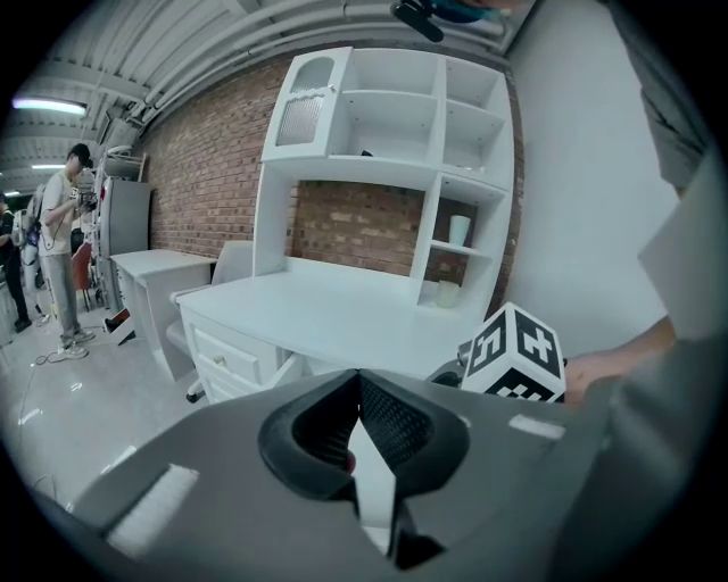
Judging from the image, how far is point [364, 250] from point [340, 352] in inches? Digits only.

26

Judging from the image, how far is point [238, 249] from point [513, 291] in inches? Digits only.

66

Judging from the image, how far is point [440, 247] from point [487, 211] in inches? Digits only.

12

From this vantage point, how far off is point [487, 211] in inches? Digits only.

24

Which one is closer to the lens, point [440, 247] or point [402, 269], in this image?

point [440, 247]

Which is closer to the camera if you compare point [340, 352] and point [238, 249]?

point [340, 352]

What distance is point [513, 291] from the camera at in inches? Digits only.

30

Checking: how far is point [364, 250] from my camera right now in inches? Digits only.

35

